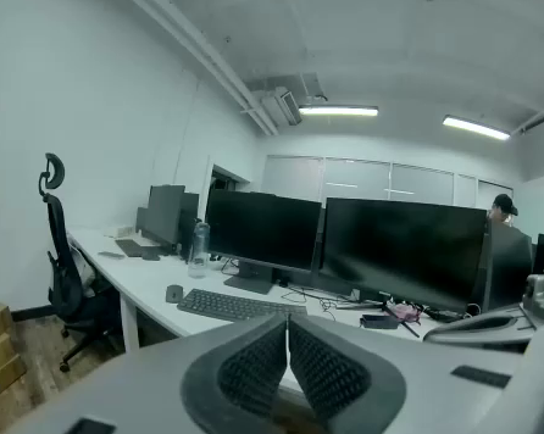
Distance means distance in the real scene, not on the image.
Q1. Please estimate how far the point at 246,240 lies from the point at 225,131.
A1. Around 255.4 centimetres.

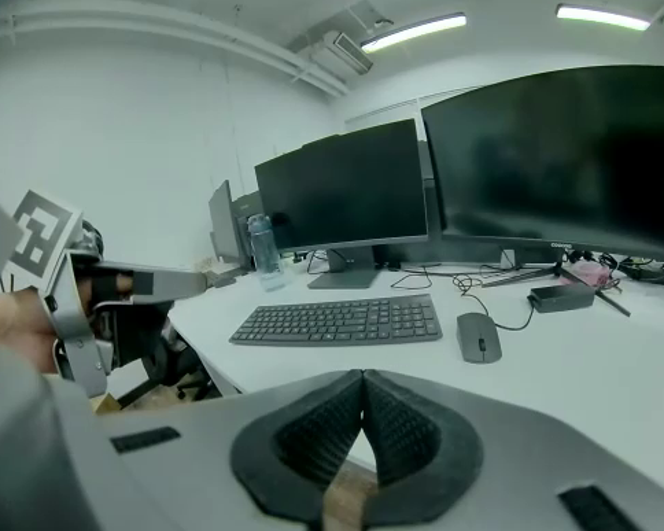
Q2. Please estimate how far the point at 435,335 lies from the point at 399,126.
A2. Around 49.0 centimetres.

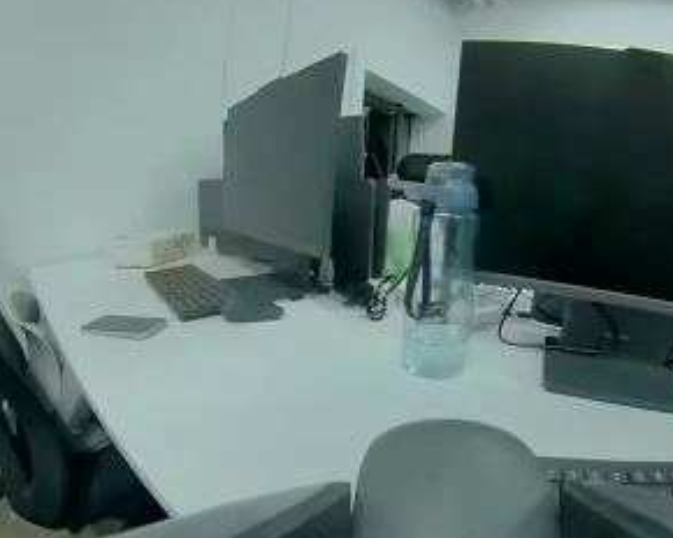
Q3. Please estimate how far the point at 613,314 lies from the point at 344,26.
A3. Around 221.5 centimetres.

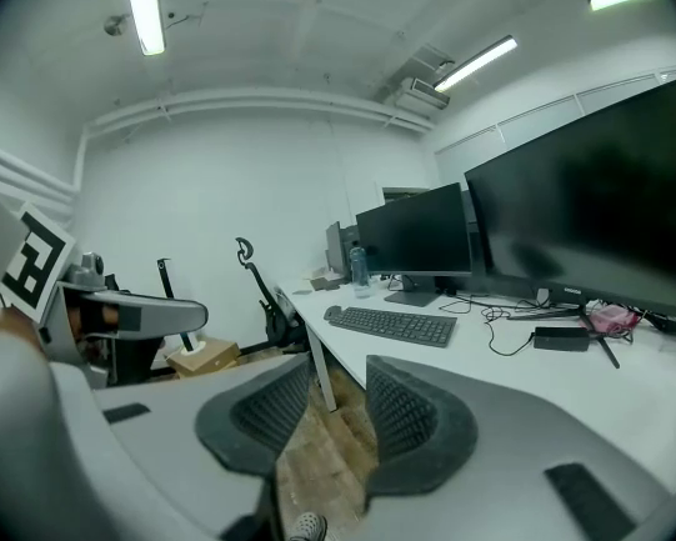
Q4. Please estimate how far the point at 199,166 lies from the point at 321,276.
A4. Around 183.5 centimetres.

